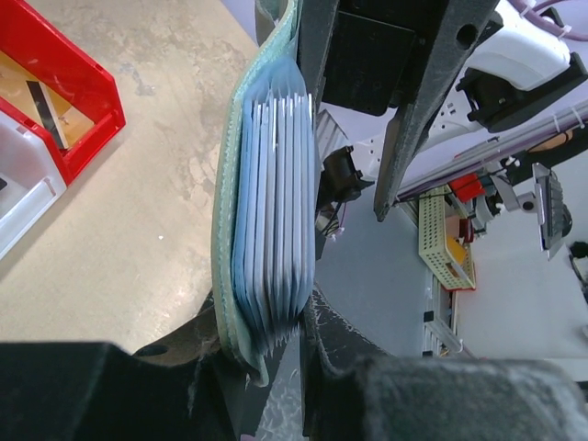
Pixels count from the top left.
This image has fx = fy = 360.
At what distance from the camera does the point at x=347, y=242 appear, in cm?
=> ~77.5 centimeters
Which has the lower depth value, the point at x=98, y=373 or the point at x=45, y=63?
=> the point at x=98, y=373
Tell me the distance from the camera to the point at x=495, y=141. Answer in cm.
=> ~83.1 centimeters
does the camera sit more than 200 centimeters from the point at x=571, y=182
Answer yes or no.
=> yes
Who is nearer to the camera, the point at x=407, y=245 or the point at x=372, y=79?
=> the point at x=372, y=79
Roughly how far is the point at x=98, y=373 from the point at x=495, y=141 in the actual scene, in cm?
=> ~95.5 centimeters
